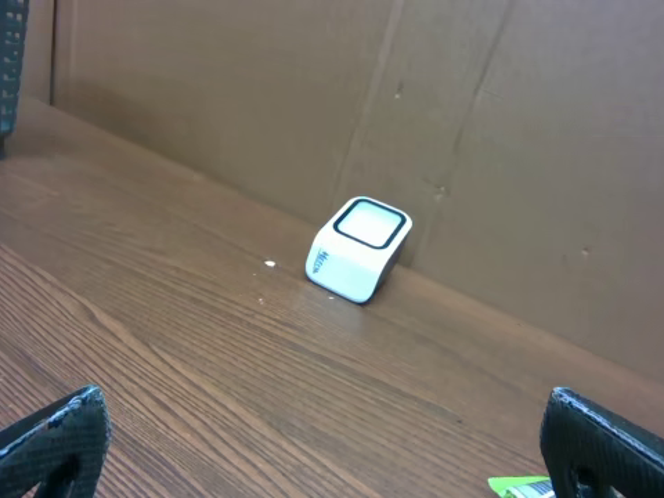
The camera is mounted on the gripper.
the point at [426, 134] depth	600 mm
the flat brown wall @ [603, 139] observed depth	509 mm
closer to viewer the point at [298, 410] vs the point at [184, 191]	The point at [298, 410]
